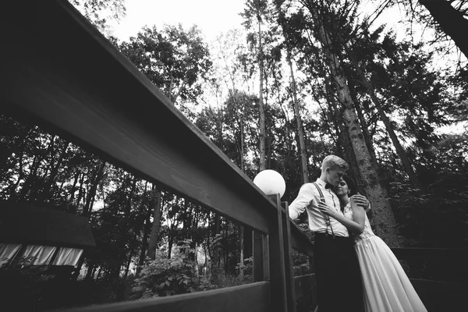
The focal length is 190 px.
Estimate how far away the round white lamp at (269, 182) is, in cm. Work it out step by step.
Endpoints: (259, 171), (284, 194)
True size ≈ 35.3 cm
Apparent size = √((284 - 259)² + (194 - 171)²) = 34 px
Distance from the camera = focal length · true size / apparent size = 190 · 35.3 / 34 = 197.3 cm
